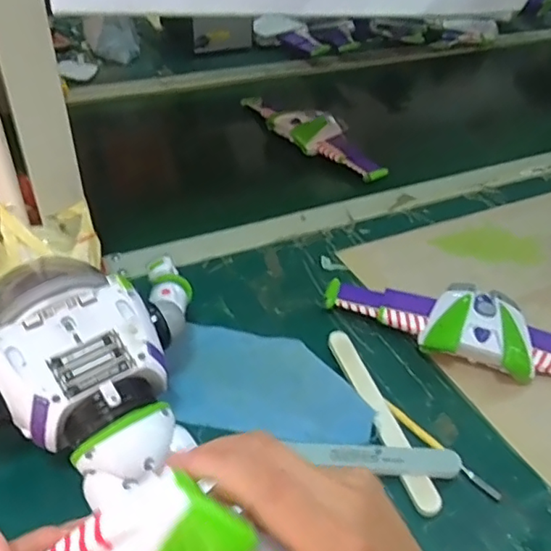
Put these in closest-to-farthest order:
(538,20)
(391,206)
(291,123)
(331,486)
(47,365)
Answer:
(331,486) → (47,365) → (391,206) → (291,123) → (538,20)

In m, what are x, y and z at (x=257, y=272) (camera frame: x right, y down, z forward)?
(-0.019, -0.003, 0.614)

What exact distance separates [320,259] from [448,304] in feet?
0.512

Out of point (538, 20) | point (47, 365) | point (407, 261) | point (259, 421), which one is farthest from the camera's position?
point (538, 20)

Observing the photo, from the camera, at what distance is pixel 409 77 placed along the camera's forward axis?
1.135m

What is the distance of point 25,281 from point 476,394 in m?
0.387

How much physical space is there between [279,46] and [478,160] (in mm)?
477

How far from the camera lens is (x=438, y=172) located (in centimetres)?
124.9

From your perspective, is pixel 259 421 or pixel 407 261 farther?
pixel 407 261

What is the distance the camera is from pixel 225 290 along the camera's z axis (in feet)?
1.921

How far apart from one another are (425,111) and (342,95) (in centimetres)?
18.9

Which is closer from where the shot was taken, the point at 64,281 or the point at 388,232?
the point at 64,281

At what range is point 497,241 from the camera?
2.320 feet

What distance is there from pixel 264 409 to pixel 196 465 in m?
0.268

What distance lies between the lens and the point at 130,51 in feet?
3.374

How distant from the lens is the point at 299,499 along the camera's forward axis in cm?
21.0

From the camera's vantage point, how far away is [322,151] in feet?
2.640

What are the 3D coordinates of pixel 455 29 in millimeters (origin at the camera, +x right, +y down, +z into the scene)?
(365, -499, 1163)

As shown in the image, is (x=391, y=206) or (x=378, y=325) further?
(x=391, y=206)

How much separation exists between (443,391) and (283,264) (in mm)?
216

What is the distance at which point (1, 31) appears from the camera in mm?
407

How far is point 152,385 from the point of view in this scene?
425 mm

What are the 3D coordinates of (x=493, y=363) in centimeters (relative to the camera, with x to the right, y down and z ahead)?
(19.3, 7.8, 50.9)
